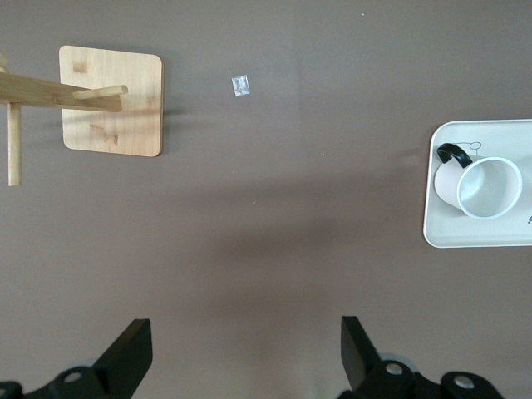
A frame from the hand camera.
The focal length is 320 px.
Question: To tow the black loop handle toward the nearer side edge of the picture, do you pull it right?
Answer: Yes

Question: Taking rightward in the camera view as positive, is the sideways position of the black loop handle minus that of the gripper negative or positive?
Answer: Positive

